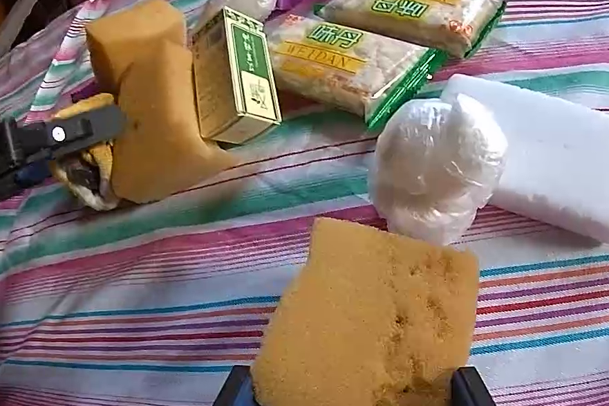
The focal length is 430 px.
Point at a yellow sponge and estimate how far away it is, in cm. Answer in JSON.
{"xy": [376, 333], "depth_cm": 11.7}
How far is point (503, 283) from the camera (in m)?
0.164
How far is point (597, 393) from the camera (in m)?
0.138
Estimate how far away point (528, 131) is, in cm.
16.3
